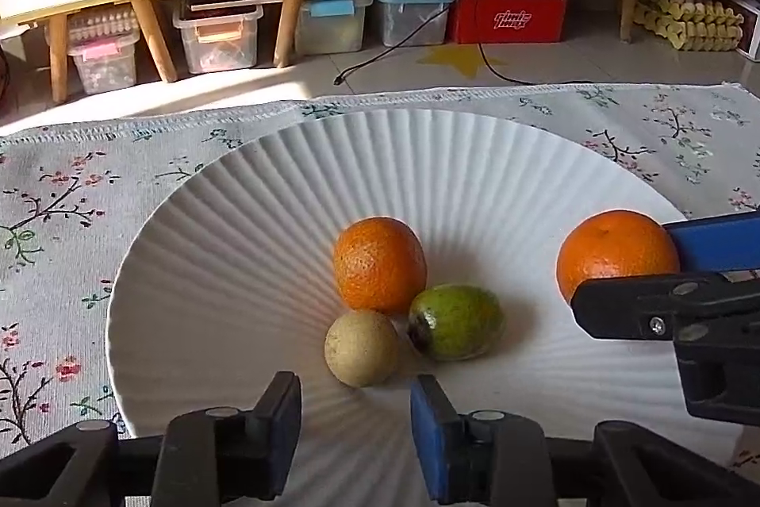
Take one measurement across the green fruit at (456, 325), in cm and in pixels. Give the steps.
Real size ~ 2.5 cm
Edges: (456, 284), (456, 359)
Size in the image = 359 - 284 = 75 px
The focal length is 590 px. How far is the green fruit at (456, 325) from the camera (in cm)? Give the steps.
Depth = focal length * real size / size in the image = 590 * 2.5 / 75 = 19.7 cm
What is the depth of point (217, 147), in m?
0.308
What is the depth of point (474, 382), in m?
0.200
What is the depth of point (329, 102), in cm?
34.7
